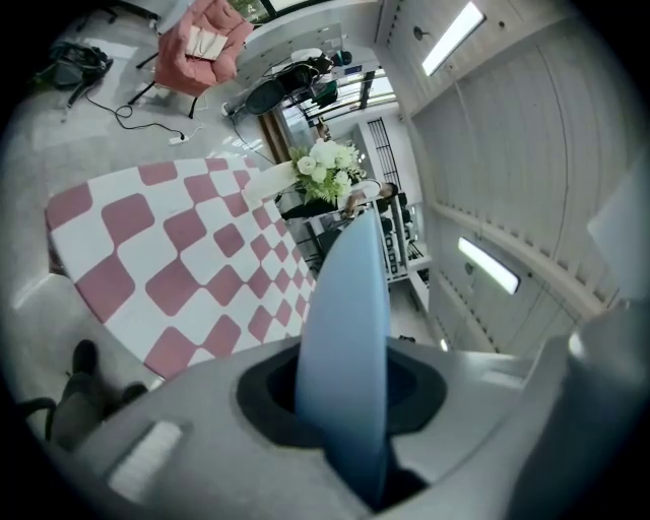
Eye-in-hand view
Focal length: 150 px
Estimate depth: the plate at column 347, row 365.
2.6 inches
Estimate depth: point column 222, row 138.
47.7 inches
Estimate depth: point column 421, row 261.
144.5 inches
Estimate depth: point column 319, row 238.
90.5 inches
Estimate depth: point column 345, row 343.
2.8 inches
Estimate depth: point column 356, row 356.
2.6 inches
